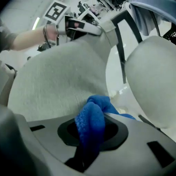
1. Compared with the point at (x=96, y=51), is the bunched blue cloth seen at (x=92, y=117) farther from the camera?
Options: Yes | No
No
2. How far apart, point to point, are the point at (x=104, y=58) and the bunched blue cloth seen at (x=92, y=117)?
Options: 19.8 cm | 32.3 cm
19.8 cm
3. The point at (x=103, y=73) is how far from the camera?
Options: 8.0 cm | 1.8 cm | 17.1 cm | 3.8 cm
17.1 cm
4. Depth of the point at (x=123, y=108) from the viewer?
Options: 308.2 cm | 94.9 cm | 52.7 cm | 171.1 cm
52.7 cm
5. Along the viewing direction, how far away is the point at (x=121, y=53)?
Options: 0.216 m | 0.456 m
0.216 m
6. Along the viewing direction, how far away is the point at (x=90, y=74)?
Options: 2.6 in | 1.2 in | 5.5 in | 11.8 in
5.5 in
